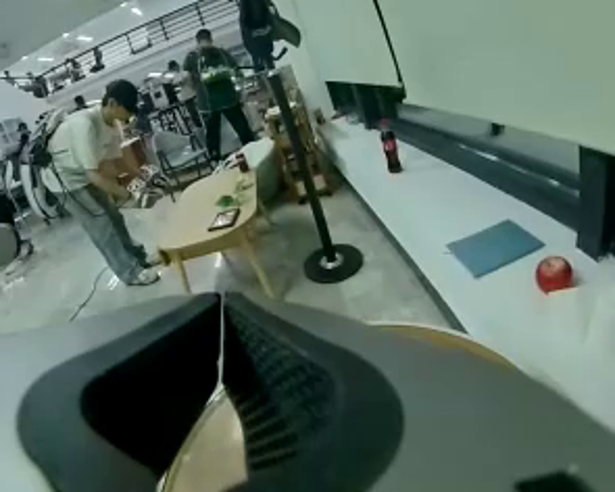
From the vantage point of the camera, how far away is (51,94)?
124.90 inches

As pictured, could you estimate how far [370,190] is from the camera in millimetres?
1703

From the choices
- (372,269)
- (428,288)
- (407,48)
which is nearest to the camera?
(407,48)

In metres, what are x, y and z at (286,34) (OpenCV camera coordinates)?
(-0.051, -0.843, 1.087)

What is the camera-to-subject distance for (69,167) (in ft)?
4.938

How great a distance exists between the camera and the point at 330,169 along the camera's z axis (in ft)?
8.950

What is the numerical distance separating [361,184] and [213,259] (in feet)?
3.382

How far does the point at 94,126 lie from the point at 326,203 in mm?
1625

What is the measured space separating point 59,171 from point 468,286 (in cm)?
208.6

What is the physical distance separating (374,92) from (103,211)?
77.91 inches

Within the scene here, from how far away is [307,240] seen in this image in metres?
1.946

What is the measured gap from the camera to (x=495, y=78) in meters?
0.690

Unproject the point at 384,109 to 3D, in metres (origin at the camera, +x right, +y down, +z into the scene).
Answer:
(0.553, -0.882, 2.018)

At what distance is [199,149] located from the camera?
3.213 m

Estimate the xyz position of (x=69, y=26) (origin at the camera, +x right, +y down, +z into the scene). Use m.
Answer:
(-3.095, -2.760, 2.670)

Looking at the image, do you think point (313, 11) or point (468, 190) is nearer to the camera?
point (468, 190)

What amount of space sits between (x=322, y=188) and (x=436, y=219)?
1366 mm

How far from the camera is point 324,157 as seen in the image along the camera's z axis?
285.0 cm

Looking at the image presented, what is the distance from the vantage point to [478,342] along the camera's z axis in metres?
0.578

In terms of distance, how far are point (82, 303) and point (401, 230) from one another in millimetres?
2014

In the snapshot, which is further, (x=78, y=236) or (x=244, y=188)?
(x=78, y=236)

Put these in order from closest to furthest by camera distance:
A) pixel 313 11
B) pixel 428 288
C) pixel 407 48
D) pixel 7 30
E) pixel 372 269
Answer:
1. pixel 407 48
2. pixel 428 288
3. pixel 372 269
4. pixel 313 11
5. pixel 7 30

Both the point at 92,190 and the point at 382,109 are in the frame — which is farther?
the point at 382,109
